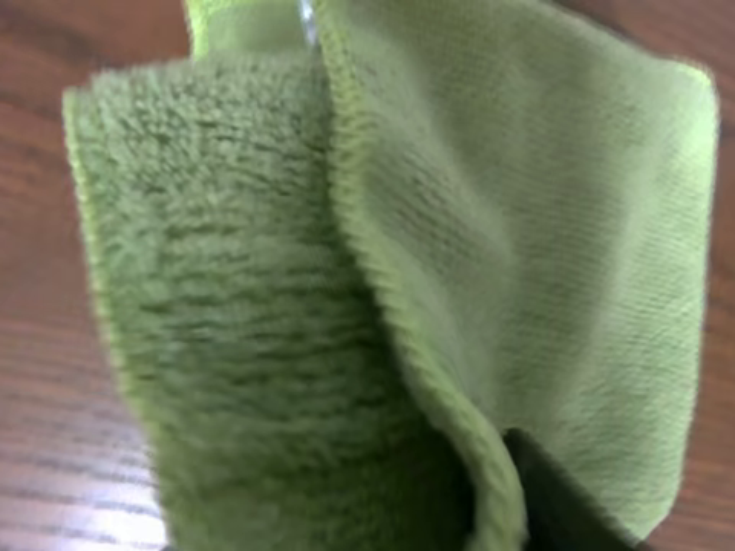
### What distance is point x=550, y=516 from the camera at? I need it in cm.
about 6.1 cm

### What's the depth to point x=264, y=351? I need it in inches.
about 3.4 in

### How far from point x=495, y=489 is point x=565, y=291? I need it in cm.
about 8.9 cm

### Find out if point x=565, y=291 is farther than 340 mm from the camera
no

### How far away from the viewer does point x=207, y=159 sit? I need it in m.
about 0.094 m

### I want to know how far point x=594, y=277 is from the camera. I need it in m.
about 0.141 m

